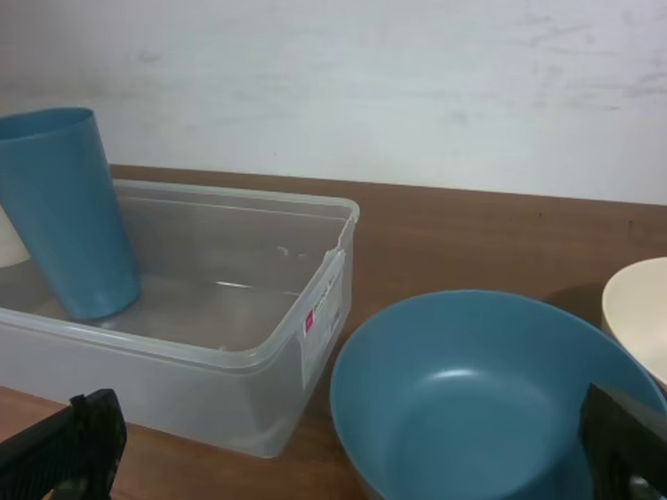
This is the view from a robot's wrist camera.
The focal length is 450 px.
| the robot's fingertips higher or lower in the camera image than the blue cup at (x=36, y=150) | Lower. |
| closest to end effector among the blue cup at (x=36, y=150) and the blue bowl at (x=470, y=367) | The blue bowl. |
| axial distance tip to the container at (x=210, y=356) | 110 millimeters. |
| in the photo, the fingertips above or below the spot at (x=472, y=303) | Below. |
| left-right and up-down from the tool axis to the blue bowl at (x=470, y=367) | Right 89 millimeters / down 134 millimeters. |
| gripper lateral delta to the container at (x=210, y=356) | Left 66 millimeters. |
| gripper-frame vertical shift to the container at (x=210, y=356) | Down 72 millimeters. |
